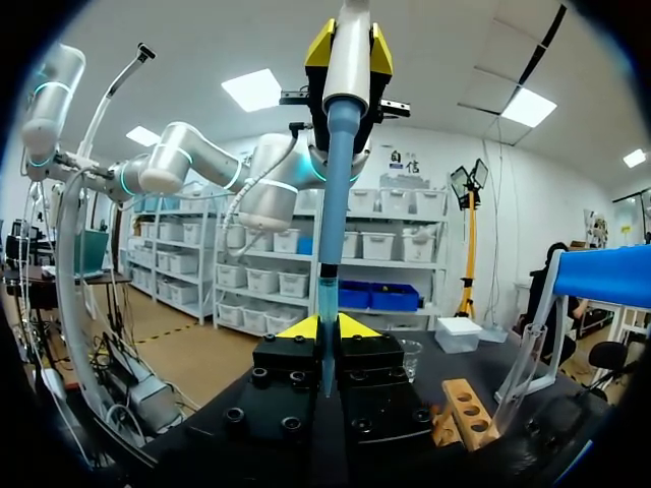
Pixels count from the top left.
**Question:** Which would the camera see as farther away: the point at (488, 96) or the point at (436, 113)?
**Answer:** the point at (436, 113)

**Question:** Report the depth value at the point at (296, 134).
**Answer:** 0.27 meters

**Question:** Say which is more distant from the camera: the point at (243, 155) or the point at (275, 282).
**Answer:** the point at (243, 155)

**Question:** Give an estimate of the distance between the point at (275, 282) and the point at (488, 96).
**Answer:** 3.00 meters

